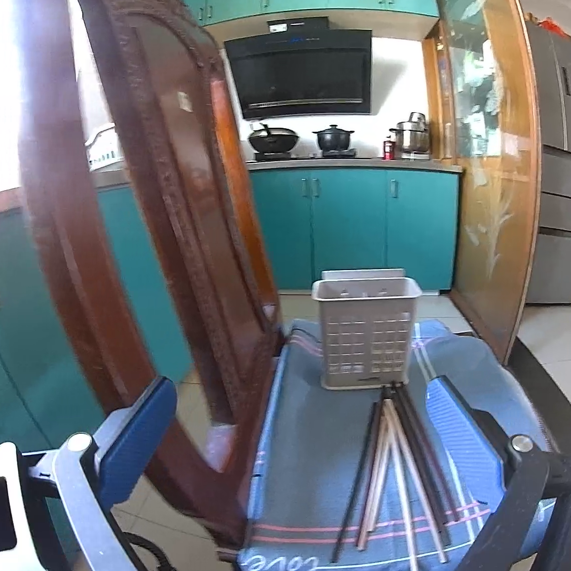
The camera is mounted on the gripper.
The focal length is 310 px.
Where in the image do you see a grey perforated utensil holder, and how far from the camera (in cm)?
(x=366, y=333), 40.8 centimeters
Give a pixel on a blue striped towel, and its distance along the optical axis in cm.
(x=313, y=445), 34.5 centimeters
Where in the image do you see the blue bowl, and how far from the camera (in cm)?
Not in view.
